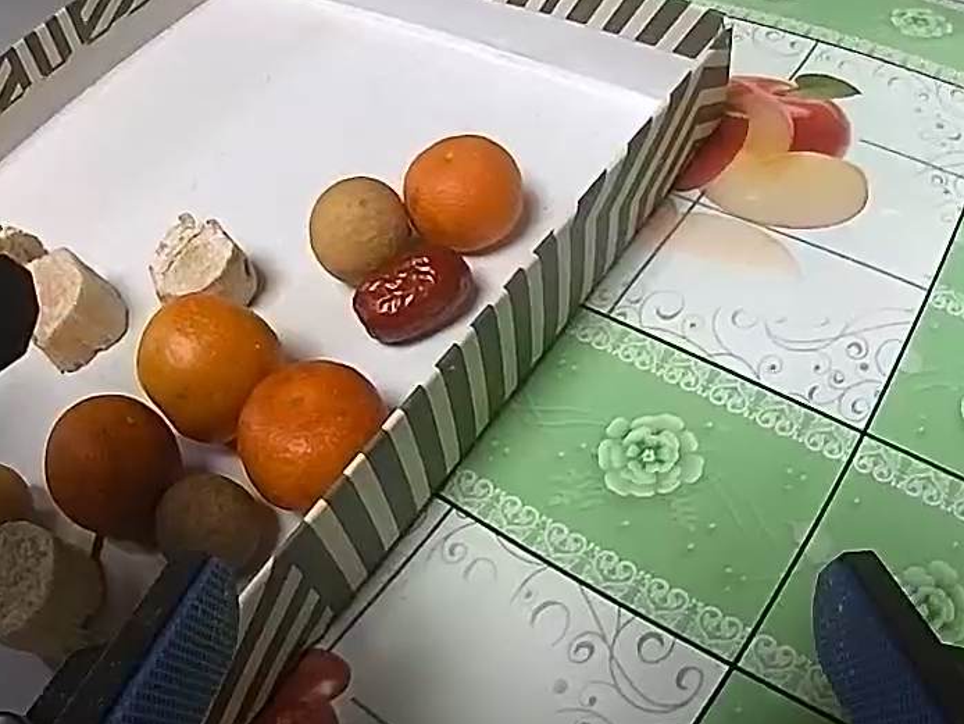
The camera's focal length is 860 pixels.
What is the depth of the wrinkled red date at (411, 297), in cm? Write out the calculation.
Real span ≈ 2.8 cm
Edge pixels: (364, 327), (465, 264)
Span in pixels = √((465 − 364)² + (327 − 264)²) = 119 px
Distance = focal length × real span / span in pixels = 860 × 2.8 / 119 = 20.2 cm
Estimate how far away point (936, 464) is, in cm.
16.7
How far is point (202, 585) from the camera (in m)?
0.10
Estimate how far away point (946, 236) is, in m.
0.21
